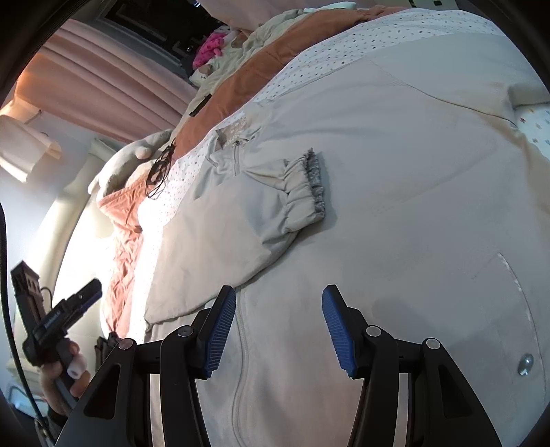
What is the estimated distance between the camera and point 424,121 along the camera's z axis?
15.7cm

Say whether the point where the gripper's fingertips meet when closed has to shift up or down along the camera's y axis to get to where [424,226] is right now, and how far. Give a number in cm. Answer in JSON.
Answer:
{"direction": "up", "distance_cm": 4.5}

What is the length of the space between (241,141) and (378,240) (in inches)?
15.16

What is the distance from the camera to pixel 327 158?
0.23 metres

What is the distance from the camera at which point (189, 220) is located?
433mm

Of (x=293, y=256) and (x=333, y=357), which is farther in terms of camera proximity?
(x=293, y=256)

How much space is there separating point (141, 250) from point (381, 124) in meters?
0.86

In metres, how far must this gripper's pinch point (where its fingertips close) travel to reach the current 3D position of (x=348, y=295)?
0.06

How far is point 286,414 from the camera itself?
131 mm

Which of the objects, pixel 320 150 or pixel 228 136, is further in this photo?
pixel 228 136

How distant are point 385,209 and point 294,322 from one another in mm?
123

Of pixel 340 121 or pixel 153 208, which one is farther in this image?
pixel 153 208

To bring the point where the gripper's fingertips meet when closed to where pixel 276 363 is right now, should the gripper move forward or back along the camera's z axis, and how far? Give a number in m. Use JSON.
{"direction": "forward", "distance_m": 0.037}

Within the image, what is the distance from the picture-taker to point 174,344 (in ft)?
0.22

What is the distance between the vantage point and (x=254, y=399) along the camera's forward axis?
0.509 feet

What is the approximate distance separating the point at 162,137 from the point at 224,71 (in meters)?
0.54

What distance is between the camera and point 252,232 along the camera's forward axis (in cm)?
25.3

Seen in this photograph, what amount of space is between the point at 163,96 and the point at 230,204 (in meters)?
1.39

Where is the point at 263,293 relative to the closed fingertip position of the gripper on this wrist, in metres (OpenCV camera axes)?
(-0.016, 0.021, 0.085)

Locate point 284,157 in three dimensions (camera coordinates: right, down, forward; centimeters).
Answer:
(1.0, -11.3, 28.9)

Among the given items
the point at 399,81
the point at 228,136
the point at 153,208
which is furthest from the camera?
the point at 153,208

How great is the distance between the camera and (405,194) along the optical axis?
0.15 metres

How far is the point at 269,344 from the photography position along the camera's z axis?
0.594 ft

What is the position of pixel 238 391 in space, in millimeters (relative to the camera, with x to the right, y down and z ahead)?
(-39, 154, 171)

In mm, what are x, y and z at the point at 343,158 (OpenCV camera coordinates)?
(73, -86, 214)

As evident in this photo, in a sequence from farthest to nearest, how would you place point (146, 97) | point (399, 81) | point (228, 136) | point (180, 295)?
point (146, 97), point (228, 136), point (180, 295), point (399, 81)

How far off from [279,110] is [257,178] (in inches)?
7.75
